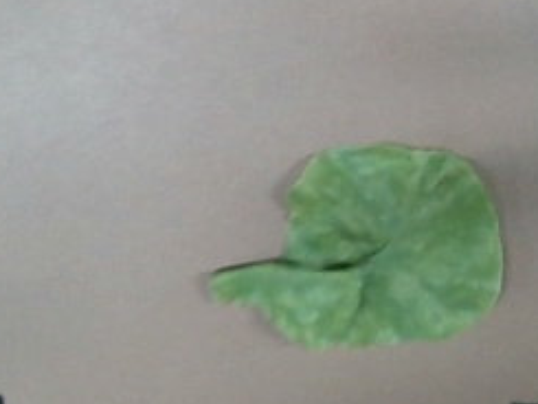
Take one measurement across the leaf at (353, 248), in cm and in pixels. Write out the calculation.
Physical size ≈ 10.2 cm
Endpoints: (345, 148), (362, 345)
Size in pixels = √((362 - 345)² + (345 - 148)²) = 198 px
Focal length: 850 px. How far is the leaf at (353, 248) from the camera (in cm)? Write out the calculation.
Distance from the camera = focal length × physical size / size in pixels = 850 × 10.2 / 198 = 43.8 cm
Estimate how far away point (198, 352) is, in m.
0.44
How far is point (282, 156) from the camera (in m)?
0.43
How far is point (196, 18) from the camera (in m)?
0.43
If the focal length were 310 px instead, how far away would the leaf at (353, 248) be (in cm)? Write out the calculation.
Distance from the camera = focal length × physical size / size in pixels = 310 × 10.2 / 198 = 16.0 cm
